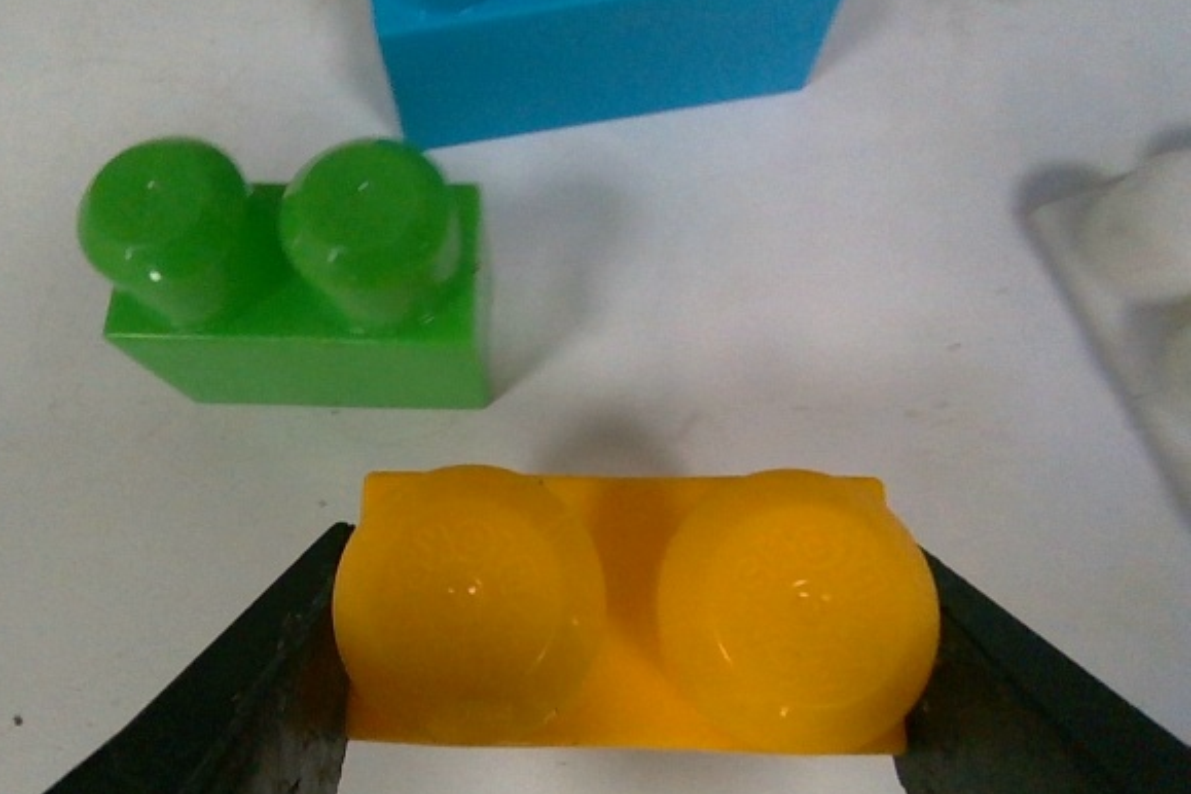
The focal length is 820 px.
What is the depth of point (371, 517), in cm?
8.4
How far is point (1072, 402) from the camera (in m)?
0.170
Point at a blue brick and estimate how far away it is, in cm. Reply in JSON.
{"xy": [723, 23], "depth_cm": 16.8}
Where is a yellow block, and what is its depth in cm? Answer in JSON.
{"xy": [753, 611], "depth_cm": 7.6}
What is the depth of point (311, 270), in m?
0.121
